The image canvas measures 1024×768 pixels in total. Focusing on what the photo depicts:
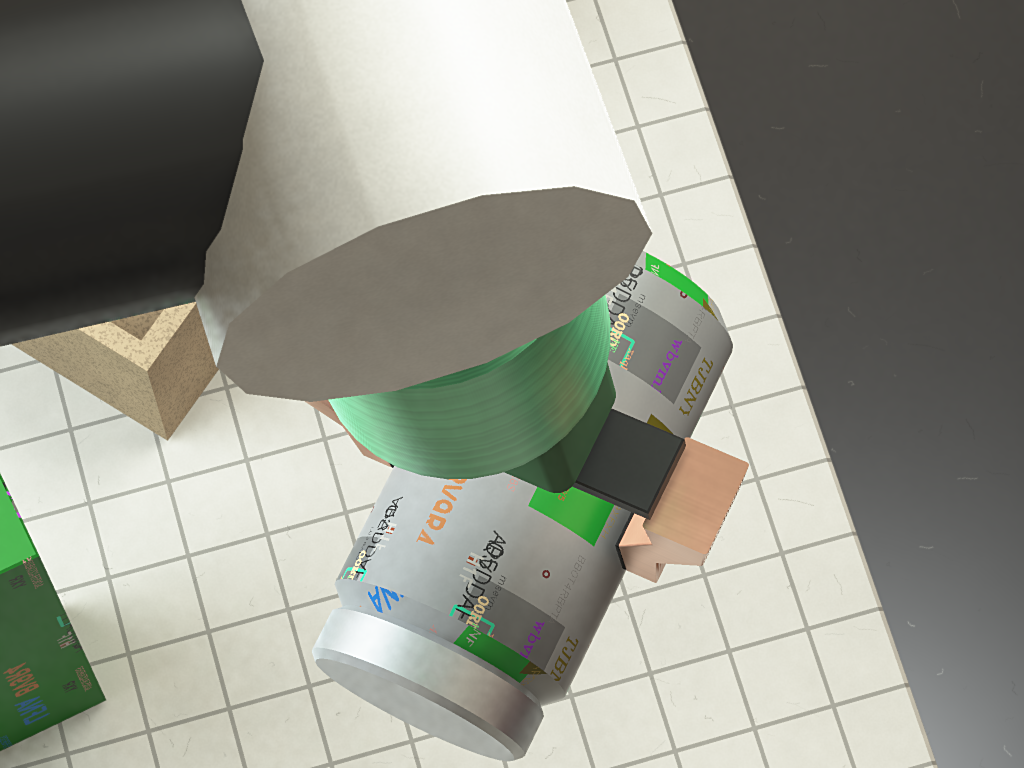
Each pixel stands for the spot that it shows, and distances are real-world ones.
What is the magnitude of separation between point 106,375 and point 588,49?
23.8 cm

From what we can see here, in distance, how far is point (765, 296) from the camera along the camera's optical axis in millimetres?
1184

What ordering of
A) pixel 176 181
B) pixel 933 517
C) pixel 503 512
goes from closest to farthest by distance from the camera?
pixel 176 181 < pixel 503 512 < pixel 933 517

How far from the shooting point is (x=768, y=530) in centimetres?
115.1

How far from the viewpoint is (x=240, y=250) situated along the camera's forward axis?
20.54 inches

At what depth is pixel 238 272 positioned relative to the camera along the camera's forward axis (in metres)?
0.522

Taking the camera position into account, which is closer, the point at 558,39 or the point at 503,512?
the point at 558,39

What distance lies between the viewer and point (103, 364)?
3.673ft

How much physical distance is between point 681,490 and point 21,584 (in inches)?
12.73

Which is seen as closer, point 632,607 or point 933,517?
point 632,607

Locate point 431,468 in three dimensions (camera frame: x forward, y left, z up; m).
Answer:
(0.668, 0.017, -0.018)

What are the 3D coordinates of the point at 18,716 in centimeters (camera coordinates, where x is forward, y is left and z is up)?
(109.3, 17.5, -11.8)

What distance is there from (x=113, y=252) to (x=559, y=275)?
0.272ft

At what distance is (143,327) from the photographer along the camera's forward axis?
1175mm

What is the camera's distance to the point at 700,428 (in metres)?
1.165

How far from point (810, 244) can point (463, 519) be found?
4.157 ft

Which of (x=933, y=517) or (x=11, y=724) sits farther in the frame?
(x=933, y=517)

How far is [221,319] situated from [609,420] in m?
0.204

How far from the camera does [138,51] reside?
1.699 feet

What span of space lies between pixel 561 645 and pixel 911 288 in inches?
49.56

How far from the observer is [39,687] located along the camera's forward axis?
1075mm

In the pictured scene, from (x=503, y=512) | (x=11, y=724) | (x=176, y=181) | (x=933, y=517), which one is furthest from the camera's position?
(x=933, y=517)

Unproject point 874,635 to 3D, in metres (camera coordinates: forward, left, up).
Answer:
(1.138, -0.134, -0.093)
